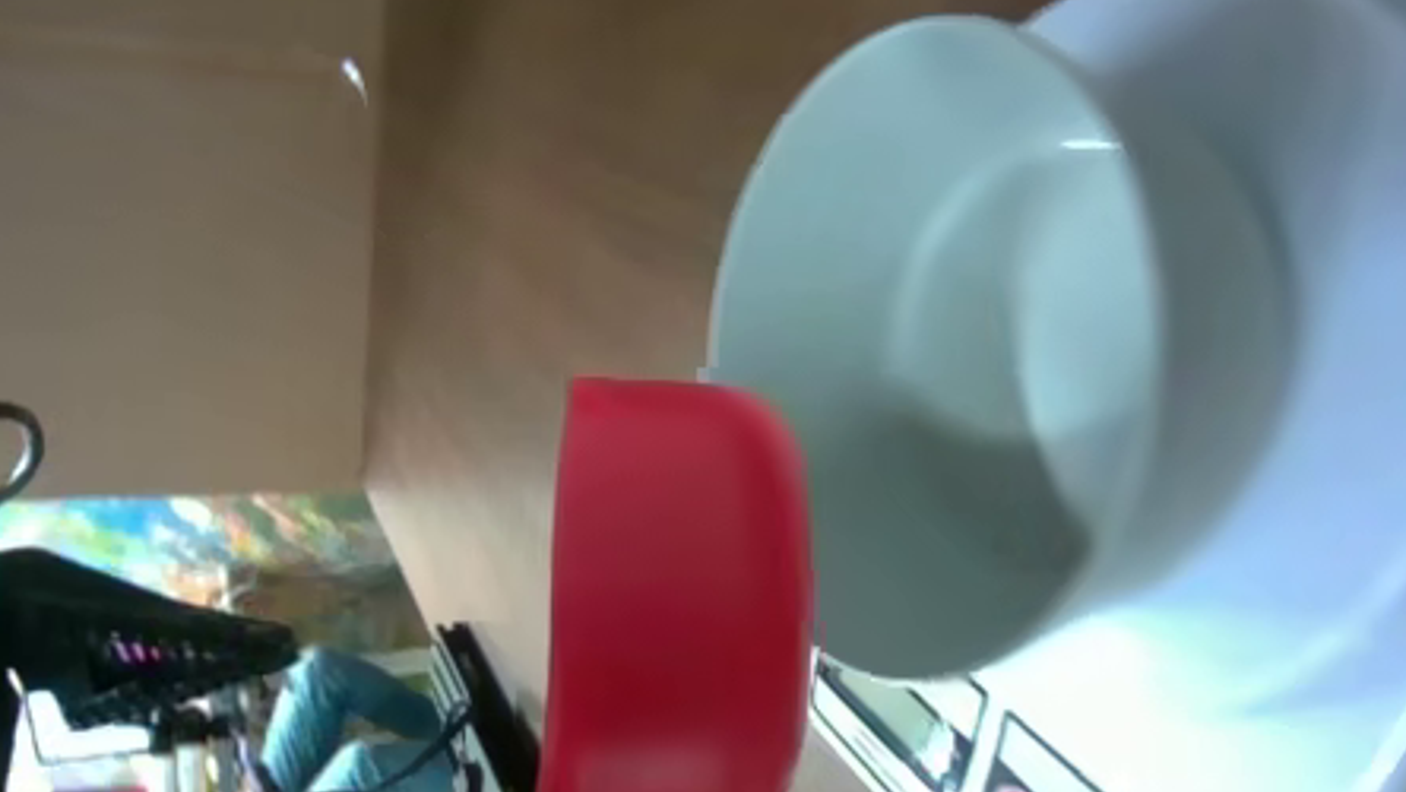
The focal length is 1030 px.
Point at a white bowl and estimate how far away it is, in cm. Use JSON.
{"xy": [942, 289], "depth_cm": 23.6}
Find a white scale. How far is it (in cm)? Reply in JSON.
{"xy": [1160, 784], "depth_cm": 21.2}
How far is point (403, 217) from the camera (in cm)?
84.1
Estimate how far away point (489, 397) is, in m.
0.67
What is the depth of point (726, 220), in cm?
39.8
